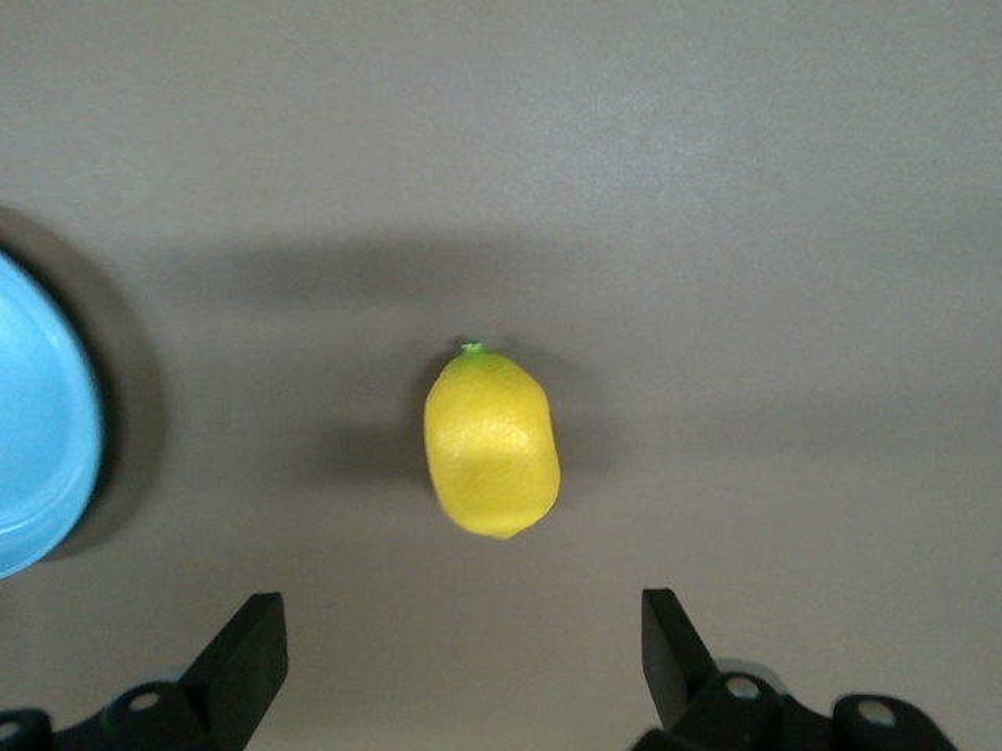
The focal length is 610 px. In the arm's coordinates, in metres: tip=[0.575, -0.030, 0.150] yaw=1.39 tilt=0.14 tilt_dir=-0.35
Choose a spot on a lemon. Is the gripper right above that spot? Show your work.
Lemon: pixel (492, 445)
Where the gripper would land: (482, 461)
Offset right in the image ≈ 0.004 m
Offset up in the image ≈ 0.007 m
Image right, in the arm's axes = (cos(yaw), sin(yaw)) = (cos(1.39), sin(1.39)) = (0.180, 0.984)
Image up, in the arm's axes = (-sin(yaw), cos(yaw)) = (-0.984, 0.180)
Move = offset right * image right + offset up * image up = 0.004 * (0.180, 0.984) + 0.007 * (-0.984, 0.180) = (-0.006, 0.005) m
Goal = tip + move = (0.575, -0.030) + (-0.006, 0.005) = (0.569, -0.025) m
Distance to move = sqrt((-0.006)^2 + 0.005^2) = 0.008 m
Lined up (within 0.02 m)? 0.008 < 0.02, so yes
